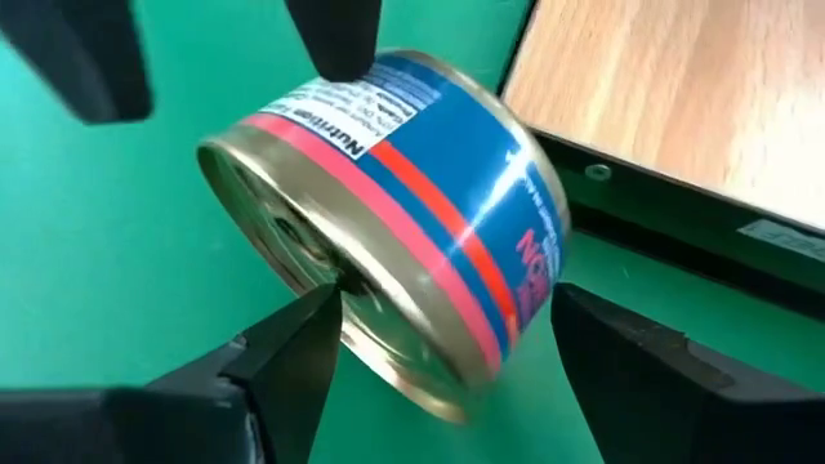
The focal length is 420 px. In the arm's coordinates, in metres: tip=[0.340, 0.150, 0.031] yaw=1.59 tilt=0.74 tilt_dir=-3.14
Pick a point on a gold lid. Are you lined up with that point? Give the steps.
Gold lid: at (303, 263)
Going straight down, the gripper lands at: (452, 304)
Offset right in the image ≈ -0.042 m
Offset up in the image ≈ 0.014 m
Image right, in the arm's axes = (cos(yaw), sin(yaw)) = (cos(1.59), sin(1.59)) = (-0.019, 1.000)
Image up, in the arm's axes = (-sin(yaw), cos(yaw)) = (-1.000, -0.019)
Move = offset right × image right + offset up × image up = -0.042 × (-0.019, 1.000) + 0.014 × (-1.000, -0.019) = (-0.013, -0.042) m
Goal = tip + move = (0.340, 0.150) + (-0.013, -0.042) = (0.327, 0.108) m
Length of the move = √((-0.013)² + (-0.042)²) = 0.044 m
Lined up (within 0.02 m)? 0.044 ≥ 0.02, so no
